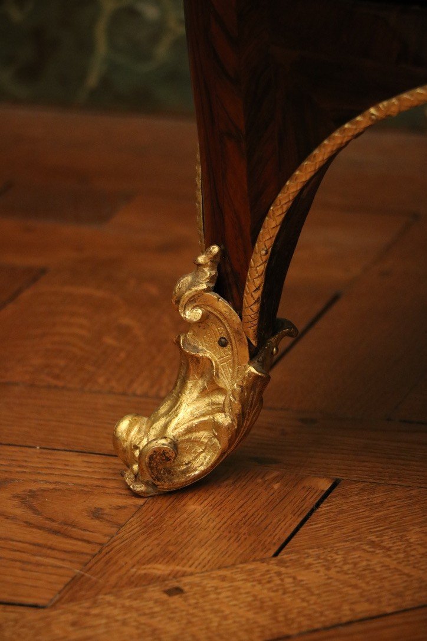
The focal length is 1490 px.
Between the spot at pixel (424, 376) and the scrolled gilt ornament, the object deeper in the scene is the spot at pixel (424, 376).
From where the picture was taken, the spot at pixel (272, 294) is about 70.7 cm away.
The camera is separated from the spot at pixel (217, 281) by 71.0 cm.
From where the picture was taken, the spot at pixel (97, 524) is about 70.3 cm away.
